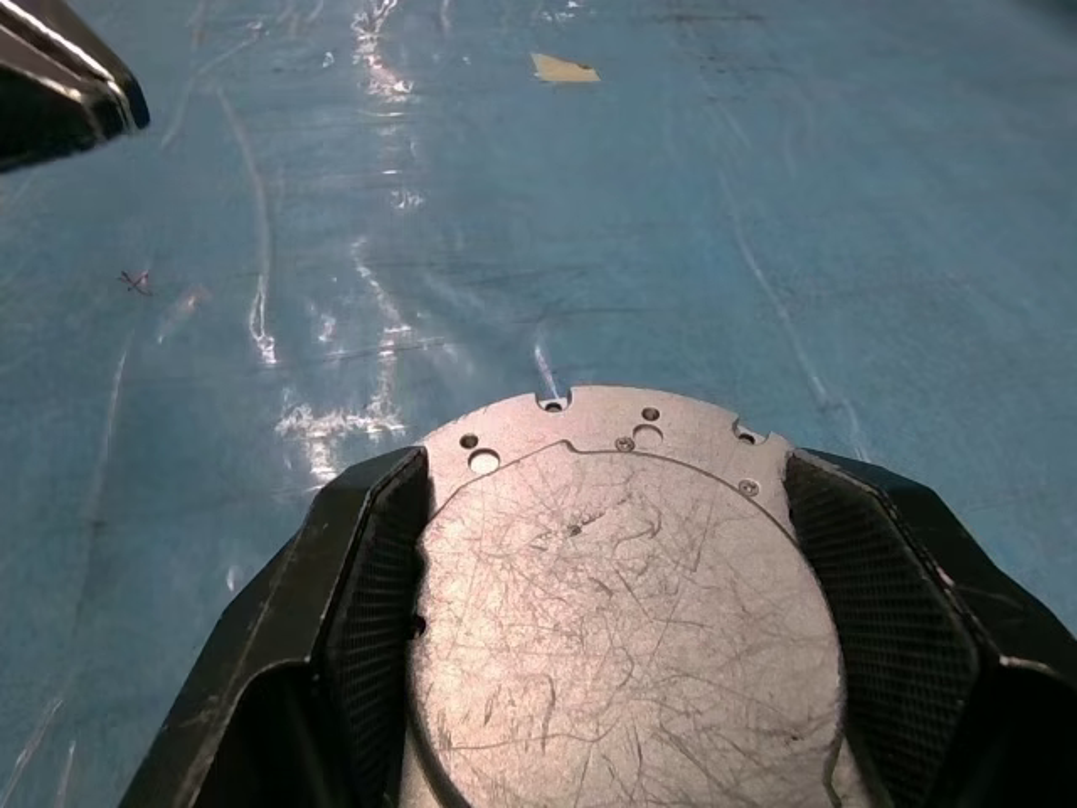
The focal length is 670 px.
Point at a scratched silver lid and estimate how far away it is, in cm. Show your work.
Position in the image: (626, 647)
Edges: (421, 597), (822, 597)
Size in pixels = 822 - 421 = 401 px
Physical size: about 5.0 cm
Distance from the camera = focal length * physical size / size in pixels = 670 * 5.0 / 401 = 8.4 cm
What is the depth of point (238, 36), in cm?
27.2
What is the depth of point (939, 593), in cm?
6.5
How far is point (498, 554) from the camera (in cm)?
8.9
